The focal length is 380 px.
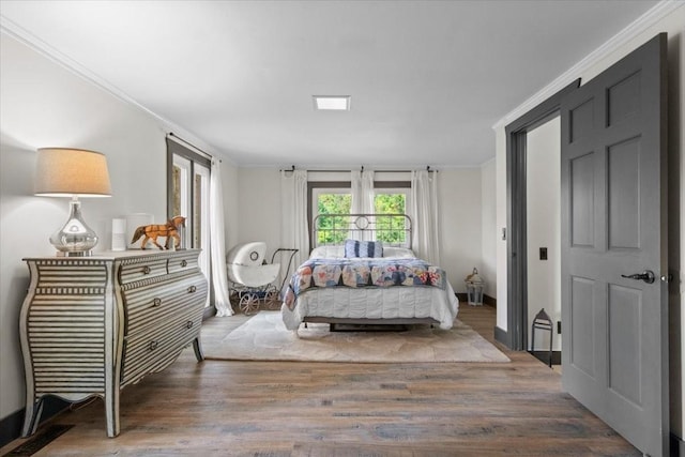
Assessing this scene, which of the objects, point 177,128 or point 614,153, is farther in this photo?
point 177,128

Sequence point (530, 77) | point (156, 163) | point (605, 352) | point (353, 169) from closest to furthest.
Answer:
point (605, 352), point (530, 77), point (156, 163), point (353, 169)

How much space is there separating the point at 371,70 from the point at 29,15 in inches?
78.6

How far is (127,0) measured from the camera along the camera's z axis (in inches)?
73.8

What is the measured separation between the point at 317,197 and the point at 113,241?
13.0ft

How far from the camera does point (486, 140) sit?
4.85 metres

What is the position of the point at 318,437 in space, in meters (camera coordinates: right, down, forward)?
(-0.14, 1.19, 2.16)

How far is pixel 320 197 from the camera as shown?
6.62 meters

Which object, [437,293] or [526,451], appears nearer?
[526,451]

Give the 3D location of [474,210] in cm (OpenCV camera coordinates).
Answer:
(230, -32, 659)

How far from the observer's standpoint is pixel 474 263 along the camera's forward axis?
21.5 ft

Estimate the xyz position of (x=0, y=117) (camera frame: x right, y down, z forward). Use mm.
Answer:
(-1912, -623, 2117)

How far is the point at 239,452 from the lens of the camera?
2020 mm

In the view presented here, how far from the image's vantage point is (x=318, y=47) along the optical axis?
7.74ft

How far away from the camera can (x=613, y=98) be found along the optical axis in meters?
2.19

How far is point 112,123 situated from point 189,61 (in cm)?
107

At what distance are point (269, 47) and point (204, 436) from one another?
2357mm

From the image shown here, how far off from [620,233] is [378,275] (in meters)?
2.36

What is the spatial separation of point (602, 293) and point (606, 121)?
1017mm

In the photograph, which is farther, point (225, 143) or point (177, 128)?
point (225, 143)

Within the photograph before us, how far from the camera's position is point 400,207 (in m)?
6.61

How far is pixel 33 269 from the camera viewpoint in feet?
7.11

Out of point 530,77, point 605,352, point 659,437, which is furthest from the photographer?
point 530,77
